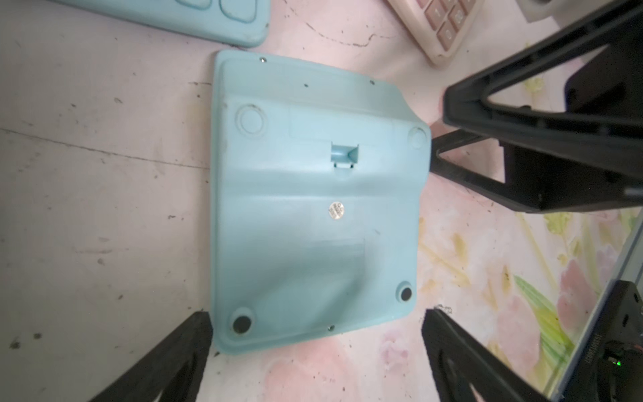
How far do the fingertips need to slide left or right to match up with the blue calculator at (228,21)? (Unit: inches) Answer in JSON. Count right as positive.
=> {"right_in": -2}
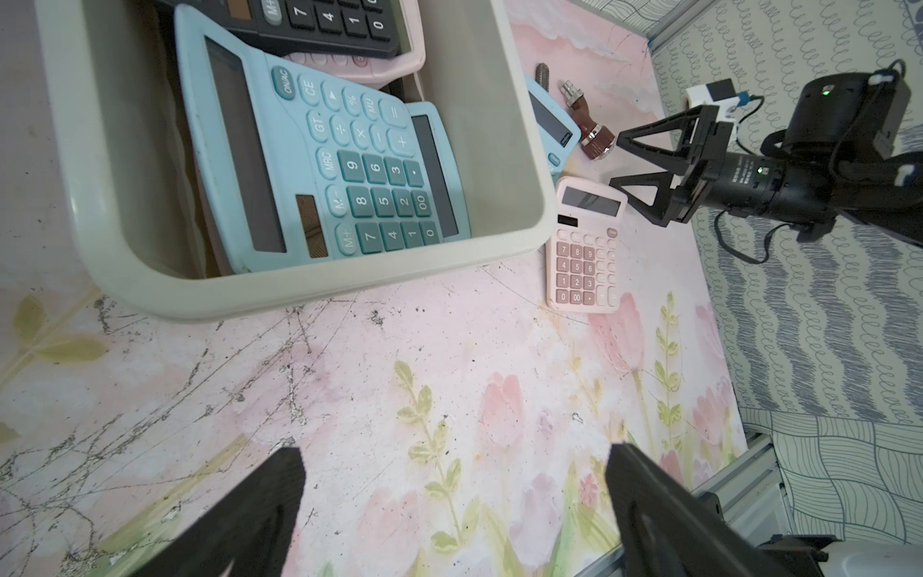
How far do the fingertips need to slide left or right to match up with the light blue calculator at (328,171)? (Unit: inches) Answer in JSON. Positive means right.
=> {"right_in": -3}
